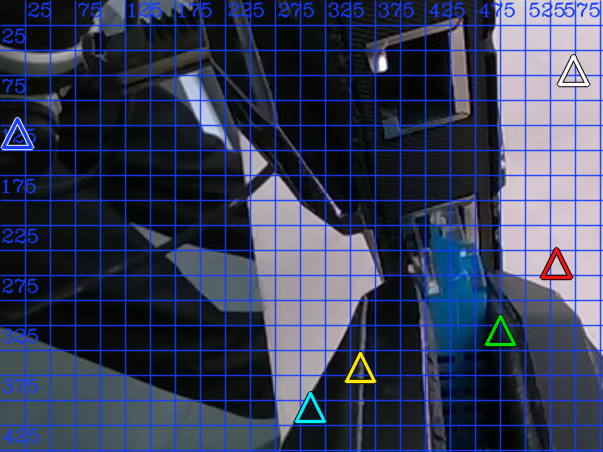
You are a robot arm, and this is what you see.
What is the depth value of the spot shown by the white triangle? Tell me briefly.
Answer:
Estimated at 11.7 in.
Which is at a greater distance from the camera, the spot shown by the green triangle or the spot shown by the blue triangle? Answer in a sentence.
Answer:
That's the spot shown by the blue triangle.
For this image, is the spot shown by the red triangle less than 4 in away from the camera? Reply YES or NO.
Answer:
NO
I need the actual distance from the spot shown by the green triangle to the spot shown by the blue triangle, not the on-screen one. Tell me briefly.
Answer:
Around 8.0 in, point to point.
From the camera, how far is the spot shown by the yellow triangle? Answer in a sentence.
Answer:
That's 2.8 in.
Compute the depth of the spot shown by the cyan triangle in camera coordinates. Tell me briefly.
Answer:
Around 2.8 in.
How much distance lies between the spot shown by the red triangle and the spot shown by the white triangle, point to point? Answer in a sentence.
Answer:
I'd say 3.7 in.
